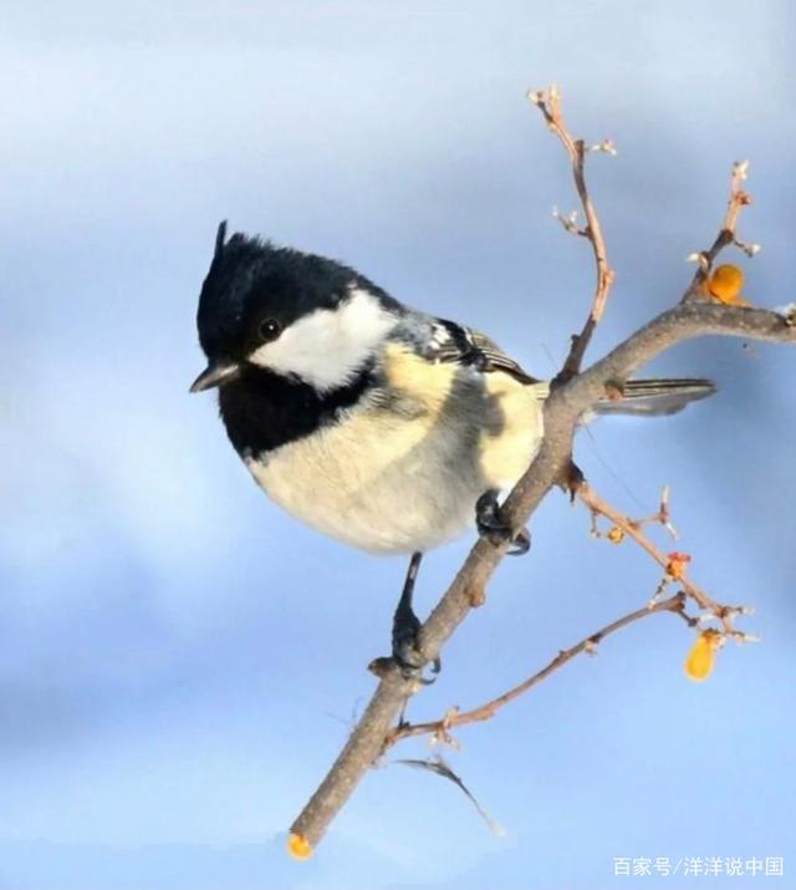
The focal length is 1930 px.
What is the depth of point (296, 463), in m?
0.341
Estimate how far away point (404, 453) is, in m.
0.343
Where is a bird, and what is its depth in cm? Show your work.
Position in the image: (373, 408)
Edges: (198, 311), (526, 532)
Apparent size = √((526 - 198)² + (532 - 311)²) = 396 px
Actual size ≈ 7.0 cm
Depth = focal length × actual size / apparent size = 1930 × 7.0 / 396 = 34.1 cm
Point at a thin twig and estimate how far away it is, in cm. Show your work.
Position in the image: (534, 680)
Edges: (384, 747), (683, 595)
Apparent size = √((683 - 384)² + (747 - 595)²) = 335 px
Actual size ≈ 5.0 cm
Depth = focal length × actual size / apparent size = 1930 × 5.0 / 335 = 28.8 cm
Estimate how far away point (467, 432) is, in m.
0.349
